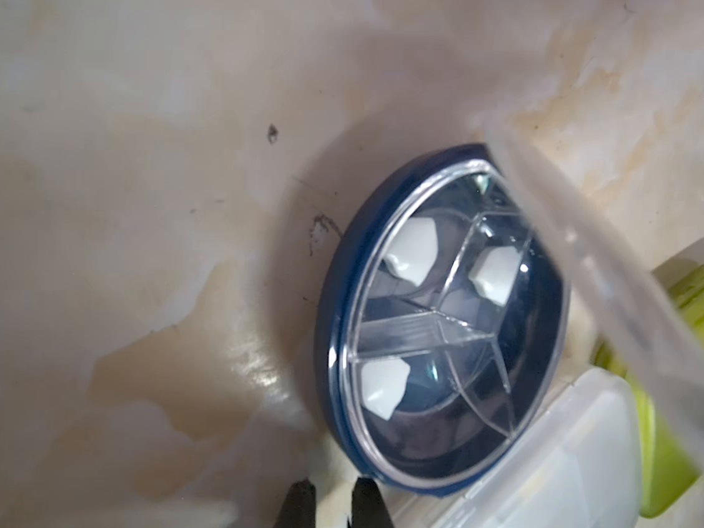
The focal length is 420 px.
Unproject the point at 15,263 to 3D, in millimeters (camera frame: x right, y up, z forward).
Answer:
(-51, 0, 60)

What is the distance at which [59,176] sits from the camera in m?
0.062

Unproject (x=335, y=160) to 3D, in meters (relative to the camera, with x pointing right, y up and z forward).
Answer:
(-0.004, 0.020, 0.088)

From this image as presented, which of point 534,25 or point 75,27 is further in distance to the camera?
point 534,25

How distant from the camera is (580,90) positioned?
0.433 feet

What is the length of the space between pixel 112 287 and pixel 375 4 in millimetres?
73

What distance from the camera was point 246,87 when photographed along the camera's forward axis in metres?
0.076

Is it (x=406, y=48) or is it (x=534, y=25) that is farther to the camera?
(x=534, y=25)

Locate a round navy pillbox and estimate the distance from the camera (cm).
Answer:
[438, 325], 10.4 cm

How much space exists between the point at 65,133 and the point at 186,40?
0.024m

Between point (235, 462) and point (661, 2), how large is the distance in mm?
187

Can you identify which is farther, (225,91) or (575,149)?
(575,149)

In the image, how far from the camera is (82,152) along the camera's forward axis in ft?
0.206

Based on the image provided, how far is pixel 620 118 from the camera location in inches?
5.75

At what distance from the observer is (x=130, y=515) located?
0.244 feet

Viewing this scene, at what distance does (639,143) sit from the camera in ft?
0.509

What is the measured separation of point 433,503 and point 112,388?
81mm

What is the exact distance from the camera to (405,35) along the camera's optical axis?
0.308 feet
